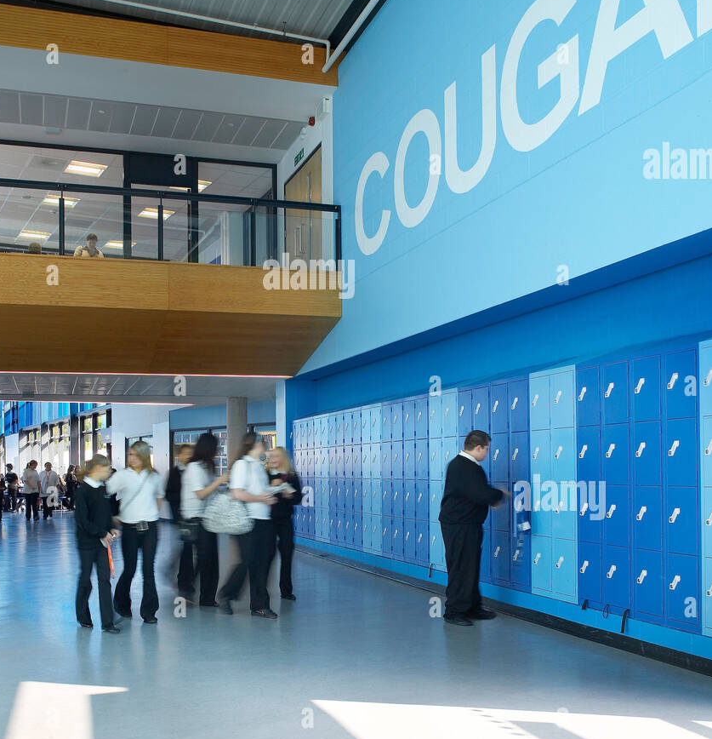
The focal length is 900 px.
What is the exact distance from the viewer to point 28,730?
453 centimetres

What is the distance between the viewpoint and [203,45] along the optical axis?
1172cm

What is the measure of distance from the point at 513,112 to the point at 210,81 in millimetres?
5776

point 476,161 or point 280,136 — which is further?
point 280,136

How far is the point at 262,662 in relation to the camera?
606 cm

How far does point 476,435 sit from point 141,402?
13165 millimetres

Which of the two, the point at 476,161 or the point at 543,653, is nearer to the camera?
the point at 543,653

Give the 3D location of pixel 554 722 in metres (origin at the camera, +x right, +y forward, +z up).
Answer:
(1.00, 4.73, -1.78)

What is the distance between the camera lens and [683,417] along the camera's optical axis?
6178 mm

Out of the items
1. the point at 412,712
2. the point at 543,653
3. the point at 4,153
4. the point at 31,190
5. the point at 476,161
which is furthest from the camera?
the point at 4,153

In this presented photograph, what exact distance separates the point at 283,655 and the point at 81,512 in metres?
1.96

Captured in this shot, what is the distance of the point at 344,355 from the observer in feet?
38.8

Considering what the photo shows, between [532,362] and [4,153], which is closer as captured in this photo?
[532,362]

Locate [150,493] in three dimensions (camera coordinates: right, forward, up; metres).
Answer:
(-1.67, 7.27, -1.00)

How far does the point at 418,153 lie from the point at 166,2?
14.6 feet

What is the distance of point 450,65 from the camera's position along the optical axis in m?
8.84

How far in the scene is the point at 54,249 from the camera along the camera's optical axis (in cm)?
1065

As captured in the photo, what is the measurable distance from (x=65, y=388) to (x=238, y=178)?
526 cm

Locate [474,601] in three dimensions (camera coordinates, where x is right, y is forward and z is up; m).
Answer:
(0.98, 7.71, -1.93)

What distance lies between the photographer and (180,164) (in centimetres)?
1453

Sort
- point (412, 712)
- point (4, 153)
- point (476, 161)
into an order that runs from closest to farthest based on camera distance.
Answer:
point (412, 712)
point (476, 161)
point (4, 153)

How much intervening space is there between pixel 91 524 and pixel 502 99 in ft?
16.3

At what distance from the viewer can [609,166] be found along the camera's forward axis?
6337 mm
